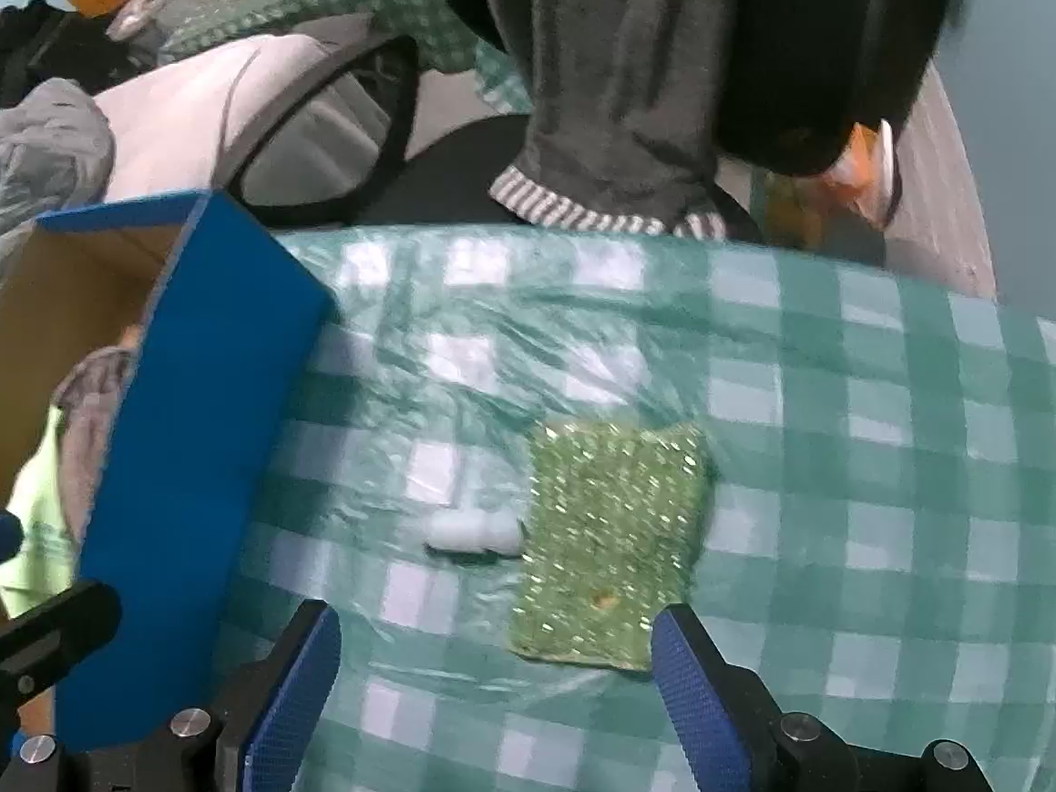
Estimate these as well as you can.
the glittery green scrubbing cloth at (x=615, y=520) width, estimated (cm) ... 7.2
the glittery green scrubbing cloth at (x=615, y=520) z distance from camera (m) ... 0.230
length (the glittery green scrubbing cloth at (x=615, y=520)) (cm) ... 10.4
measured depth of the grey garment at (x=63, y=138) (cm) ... 76.5
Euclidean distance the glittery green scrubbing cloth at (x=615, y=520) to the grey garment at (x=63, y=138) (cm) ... 131.6
